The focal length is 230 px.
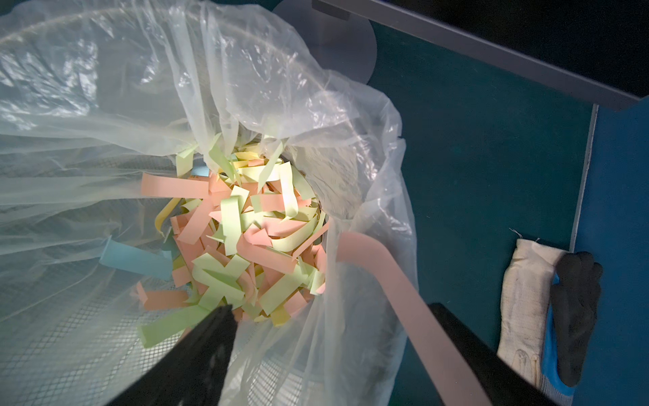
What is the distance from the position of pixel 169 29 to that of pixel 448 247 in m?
0.427

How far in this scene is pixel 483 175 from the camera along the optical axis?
1.319 ft

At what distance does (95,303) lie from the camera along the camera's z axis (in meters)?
0.176

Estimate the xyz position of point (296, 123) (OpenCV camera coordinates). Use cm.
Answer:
(-1.5, -3.5, 12.5)

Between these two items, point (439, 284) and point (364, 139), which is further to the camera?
point (439, 284)

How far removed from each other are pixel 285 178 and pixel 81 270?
18.3 cm

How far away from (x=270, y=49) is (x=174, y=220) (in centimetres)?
24.0

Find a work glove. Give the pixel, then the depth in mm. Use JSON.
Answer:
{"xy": [527, 292], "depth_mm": 380}

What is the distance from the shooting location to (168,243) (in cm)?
26.4

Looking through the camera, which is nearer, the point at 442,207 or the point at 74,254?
the point at 74,254

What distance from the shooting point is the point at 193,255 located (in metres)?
0.257

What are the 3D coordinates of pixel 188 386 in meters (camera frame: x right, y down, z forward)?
(-0.040, 0.054, 0.067)

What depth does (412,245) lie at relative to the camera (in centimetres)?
10.4

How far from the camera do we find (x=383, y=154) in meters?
0.111

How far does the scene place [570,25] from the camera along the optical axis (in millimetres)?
167

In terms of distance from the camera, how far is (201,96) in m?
0.147

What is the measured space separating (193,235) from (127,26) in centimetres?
19.8

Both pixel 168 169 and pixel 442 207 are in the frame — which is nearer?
pixel 168 169
